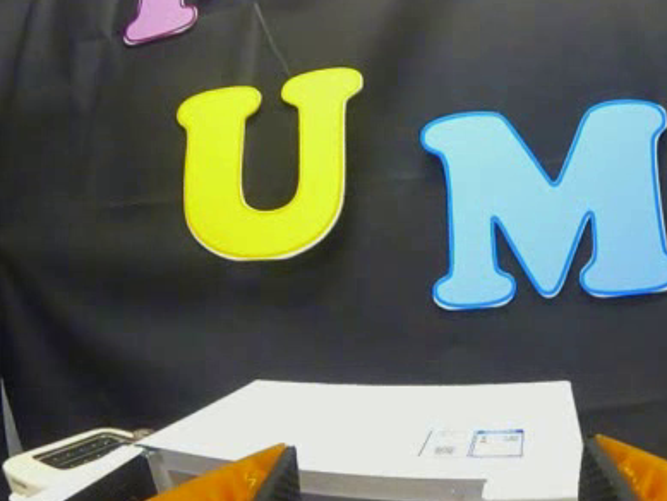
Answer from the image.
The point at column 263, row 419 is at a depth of 56.6 centimeters.
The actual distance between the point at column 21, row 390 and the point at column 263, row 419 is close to 71.3 centimeters.
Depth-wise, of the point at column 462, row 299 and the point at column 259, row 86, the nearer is the point at column 462, row 299.
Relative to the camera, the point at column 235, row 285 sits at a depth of 82.9 centimeters.
